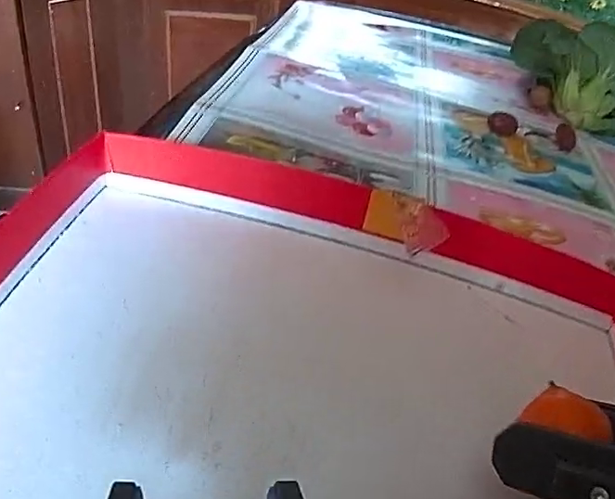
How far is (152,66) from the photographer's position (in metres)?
1.400

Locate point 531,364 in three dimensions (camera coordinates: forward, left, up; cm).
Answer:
(21.7, -9.3, -4.2)

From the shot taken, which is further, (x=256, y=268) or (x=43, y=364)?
(x=256, y=268)

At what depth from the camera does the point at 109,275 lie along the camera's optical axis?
8.27 inches

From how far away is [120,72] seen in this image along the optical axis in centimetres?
142.3

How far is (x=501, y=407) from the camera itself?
19.5 cm

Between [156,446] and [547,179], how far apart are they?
1.061 ft

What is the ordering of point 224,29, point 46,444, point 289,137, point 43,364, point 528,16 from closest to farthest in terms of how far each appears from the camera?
point 46,444, point 43,364, point 289,137, point 528,16, point 224,29

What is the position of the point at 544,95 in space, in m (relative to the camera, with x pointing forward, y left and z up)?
(0.489, -0.223, 0.149)

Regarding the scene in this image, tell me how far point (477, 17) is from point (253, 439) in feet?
4.165

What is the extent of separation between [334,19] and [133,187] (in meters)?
0.449

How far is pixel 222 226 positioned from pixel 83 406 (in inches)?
4.27

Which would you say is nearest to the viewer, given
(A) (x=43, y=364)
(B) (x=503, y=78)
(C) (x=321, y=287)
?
(A) (x=43, y=364)

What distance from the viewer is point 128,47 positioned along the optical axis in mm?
1378

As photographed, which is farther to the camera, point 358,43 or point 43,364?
point 358,43

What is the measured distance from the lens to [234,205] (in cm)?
25.7

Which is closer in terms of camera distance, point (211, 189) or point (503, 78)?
point (211, 189)

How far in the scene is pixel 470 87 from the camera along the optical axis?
50.6 cm

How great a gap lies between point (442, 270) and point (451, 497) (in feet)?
0.379

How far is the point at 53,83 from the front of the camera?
1346mm

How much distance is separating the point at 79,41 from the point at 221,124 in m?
1.201

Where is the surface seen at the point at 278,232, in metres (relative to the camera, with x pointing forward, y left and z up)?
(0.251, 0.012, 0.008)

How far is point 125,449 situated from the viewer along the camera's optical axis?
15.2 centimetres
